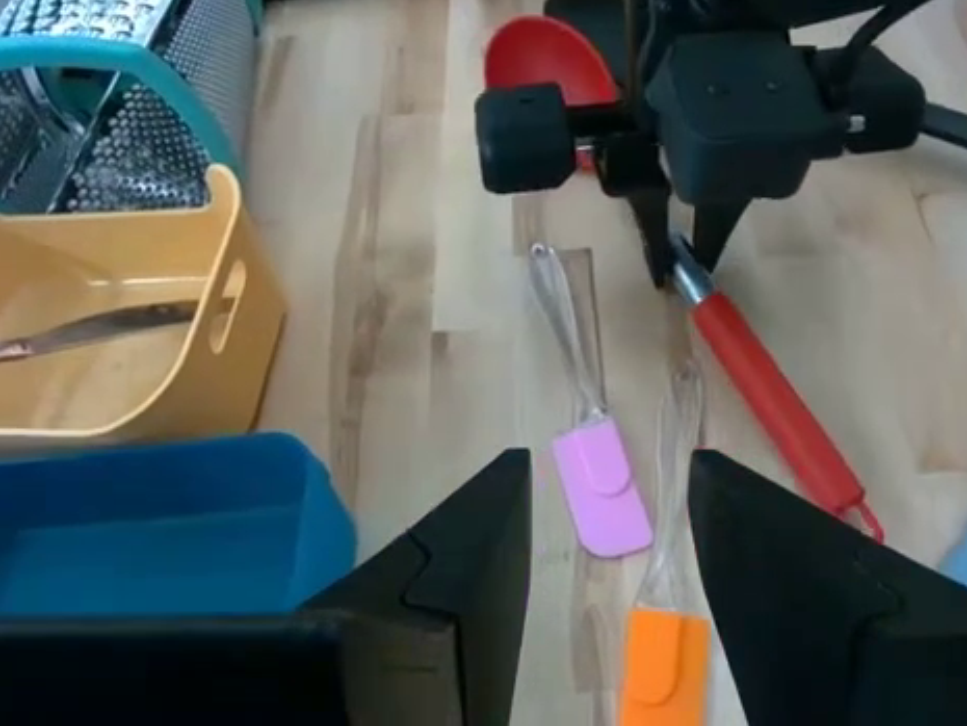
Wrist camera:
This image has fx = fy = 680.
Question: Would moving the gripper 0.2 m in its pointing direction leave it still before the small pink spatula at (602, 489)?
Answer: no

Question: Tell me if the tool tip is pointed at the small pink spatula at (602, 489) with no more than 0.046 m of miss.
Answer: no

Question: Current distance from fingertips to the red-headed spatula at (764, 385)?
Answer: roughly 0.208 m

